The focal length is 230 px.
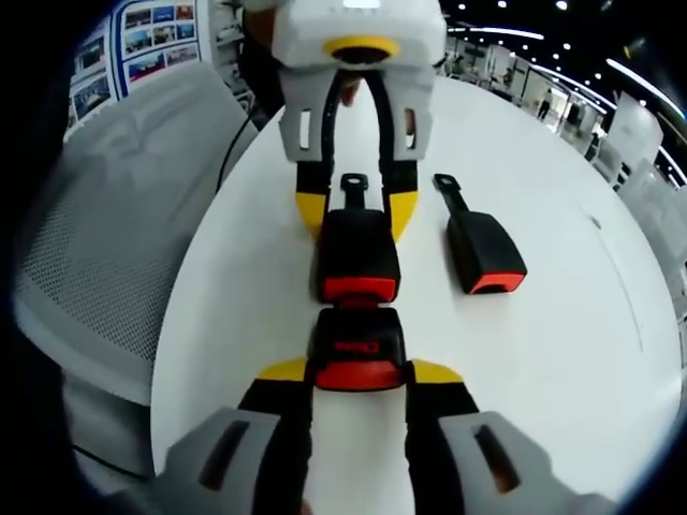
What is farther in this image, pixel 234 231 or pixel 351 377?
pixel 234 231

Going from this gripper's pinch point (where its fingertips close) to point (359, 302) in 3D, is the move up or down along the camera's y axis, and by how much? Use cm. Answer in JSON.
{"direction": "up", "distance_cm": 3.7}

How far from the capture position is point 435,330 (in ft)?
0.465

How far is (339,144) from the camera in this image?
0.956 feet

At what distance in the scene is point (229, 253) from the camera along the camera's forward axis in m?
0.179

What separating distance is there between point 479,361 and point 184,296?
9.22 inches

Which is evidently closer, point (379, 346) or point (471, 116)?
point (379, 346)

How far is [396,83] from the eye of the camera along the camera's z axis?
0.337ft

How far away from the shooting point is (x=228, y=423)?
50mm

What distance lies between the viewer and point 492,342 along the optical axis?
0.440 ft

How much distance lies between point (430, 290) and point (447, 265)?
0.029m

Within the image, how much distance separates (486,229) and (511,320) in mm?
76

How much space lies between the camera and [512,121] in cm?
51.5

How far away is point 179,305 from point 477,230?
0.251 m

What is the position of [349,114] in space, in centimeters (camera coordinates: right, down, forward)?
(-0.4, -29.1, 37.8)

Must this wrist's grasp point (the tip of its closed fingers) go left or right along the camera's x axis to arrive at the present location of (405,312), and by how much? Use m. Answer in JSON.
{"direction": "right", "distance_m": 0.033}

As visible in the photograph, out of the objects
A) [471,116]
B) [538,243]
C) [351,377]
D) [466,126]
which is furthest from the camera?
[471,116]

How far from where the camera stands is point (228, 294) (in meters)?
0.156

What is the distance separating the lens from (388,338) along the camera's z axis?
117 millimetres

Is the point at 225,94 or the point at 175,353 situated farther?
the point at 225,94

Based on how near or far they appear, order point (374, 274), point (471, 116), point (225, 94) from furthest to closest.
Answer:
point (471, 116), point (225, 94), point (374, 274)

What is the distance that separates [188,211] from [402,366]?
276mm

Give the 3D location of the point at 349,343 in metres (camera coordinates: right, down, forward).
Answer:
(-0.001, 0.043, 0.114)

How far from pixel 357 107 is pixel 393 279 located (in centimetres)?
43.9

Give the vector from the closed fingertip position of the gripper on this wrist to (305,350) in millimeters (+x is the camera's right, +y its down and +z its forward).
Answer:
(-33, -6, 9)

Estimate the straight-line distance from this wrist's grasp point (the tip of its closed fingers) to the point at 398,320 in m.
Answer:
0.037

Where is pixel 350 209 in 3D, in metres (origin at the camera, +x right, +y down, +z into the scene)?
(-0.001, -0.041, 0.174)
